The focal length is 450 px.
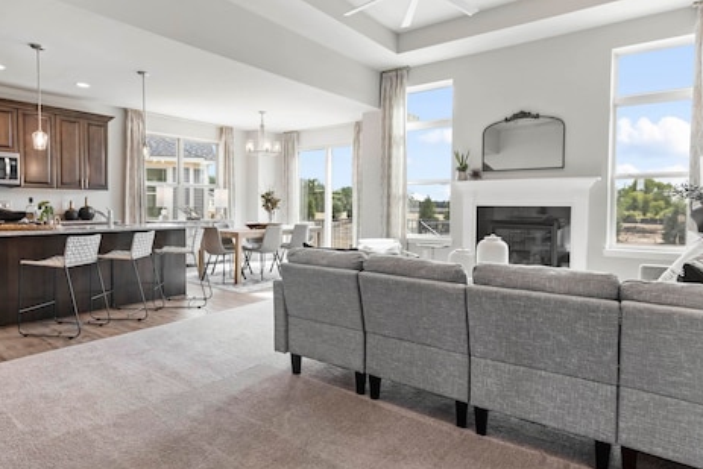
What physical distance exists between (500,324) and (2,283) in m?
4.21

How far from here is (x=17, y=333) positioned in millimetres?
3789

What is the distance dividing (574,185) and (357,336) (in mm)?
3935

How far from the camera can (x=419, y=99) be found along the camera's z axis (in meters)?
7.02

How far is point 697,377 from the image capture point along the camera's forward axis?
186 centimetres

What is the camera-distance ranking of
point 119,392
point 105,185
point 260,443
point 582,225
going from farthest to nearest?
point 105,185 > point 582,225 > point 119,392 > point 260,443

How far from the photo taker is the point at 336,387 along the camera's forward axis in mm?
2876

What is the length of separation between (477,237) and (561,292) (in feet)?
13.8

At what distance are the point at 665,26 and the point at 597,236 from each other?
91.9 inches

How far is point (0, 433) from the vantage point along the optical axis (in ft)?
7.07

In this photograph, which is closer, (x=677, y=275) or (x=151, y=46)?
(x=677, y=275)

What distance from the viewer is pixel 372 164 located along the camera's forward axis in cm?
707

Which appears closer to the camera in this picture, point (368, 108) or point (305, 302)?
point (305, 302)

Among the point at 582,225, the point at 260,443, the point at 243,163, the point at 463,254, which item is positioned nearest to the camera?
the point at 260,443

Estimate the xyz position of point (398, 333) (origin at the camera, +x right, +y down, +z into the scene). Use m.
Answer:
(0.25, 0.54, 2.55)

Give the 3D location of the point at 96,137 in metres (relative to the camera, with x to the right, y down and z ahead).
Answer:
(-3.91, -1.49, 6.57)

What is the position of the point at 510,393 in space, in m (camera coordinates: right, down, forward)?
(0.73, 0.74, 2.25)

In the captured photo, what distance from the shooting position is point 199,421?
2361 mm

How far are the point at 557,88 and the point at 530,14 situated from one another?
0.96 m

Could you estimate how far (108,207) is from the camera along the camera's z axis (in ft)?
22.9

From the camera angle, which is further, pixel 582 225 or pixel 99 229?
pixel 582 225

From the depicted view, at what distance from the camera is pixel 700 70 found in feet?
15.9

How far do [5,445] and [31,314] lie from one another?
2.57 meters
